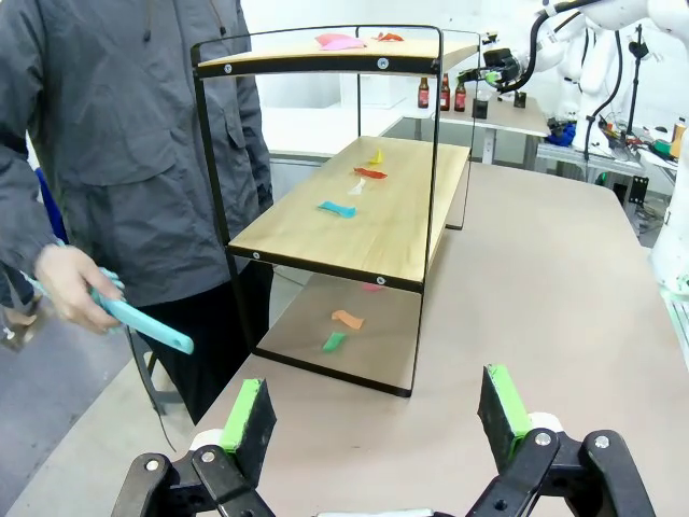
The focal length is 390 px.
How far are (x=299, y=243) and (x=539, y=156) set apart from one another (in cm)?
179.1

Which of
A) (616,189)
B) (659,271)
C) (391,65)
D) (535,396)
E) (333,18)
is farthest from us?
(333,18)

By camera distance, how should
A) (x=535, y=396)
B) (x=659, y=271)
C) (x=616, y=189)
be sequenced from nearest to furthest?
(x=535, y=396), (x=659, y=271), (x=616, y=189)

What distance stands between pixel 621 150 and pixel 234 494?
2.41 meters

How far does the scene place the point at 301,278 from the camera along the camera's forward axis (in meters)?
1.95

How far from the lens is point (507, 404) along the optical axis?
10.7 cm

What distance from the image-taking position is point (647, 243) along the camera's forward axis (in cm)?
212.4

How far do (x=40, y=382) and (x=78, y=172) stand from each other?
1.64m

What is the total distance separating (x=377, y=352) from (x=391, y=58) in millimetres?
346

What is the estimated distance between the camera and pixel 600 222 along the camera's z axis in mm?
740

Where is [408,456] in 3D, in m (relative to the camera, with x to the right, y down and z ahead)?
(0.059, 0.190, 0.357)

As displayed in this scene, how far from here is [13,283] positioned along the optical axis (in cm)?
172.7

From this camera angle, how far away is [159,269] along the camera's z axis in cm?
52.4

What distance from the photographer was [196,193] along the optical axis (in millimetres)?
526

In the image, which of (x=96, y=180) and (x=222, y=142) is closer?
(x=96, y=180)

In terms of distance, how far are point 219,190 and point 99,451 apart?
1.39m

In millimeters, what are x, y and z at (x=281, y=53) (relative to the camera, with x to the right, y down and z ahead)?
(-54, -168, 276)

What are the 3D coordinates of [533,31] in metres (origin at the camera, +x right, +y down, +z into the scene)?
(0.467, -0.594, 0.792)

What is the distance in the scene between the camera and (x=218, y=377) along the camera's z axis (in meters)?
0.71

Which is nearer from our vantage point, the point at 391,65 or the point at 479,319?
the point at 391,65

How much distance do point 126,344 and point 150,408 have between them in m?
0.44

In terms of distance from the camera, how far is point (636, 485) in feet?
0.20

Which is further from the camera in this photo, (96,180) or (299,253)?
(96,180)
